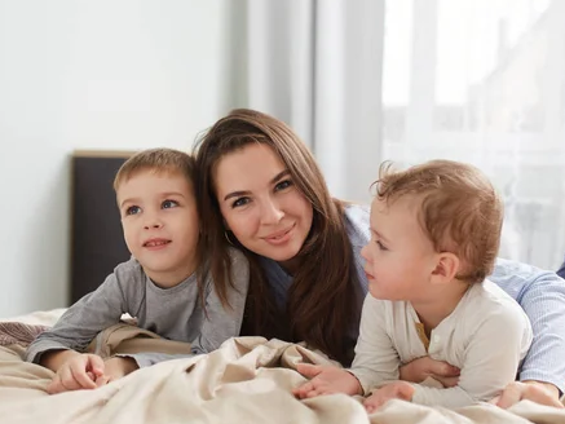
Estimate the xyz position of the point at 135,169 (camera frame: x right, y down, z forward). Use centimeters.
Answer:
(-28, -8, 144)

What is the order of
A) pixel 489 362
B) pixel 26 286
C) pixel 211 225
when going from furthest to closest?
pixel 26 286 > pixel 211 225 > pixel 489 362

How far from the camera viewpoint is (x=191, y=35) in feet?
9.93

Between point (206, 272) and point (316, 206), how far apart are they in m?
0.25

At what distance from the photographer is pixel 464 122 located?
9.15ft

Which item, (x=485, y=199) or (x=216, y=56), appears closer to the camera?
(x=485, y=199)

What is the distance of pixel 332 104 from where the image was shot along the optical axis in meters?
3.06

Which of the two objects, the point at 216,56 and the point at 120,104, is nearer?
the point at 120,104

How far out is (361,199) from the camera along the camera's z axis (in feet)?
10.0

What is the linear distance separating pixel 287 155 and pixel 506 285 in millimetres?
481

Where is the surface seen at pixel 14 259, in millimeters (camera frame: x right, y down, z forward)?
(-801, 141, 2292)

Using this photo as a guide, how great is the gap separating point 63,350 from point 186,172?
0.40m

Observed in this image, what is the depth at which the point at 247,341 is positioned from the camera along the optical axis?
1318mm

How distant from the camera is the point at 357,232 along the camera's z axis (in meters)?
1.50

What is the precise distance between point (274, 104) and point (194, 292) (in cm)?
185

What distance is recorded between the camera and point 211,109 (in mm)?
3182

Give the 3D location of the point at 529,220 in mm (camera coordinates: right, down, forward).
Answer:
(875, 30, 2699)

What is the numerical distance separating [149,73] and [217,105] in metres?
0.48

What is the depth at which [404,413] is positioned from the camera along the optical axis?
0.98 meters

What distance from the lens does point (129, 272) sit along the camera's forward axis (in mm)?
1502

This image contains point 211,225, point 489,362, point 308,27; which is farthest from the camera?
point 308,27

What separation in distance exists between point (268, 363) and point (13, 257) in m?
1.27
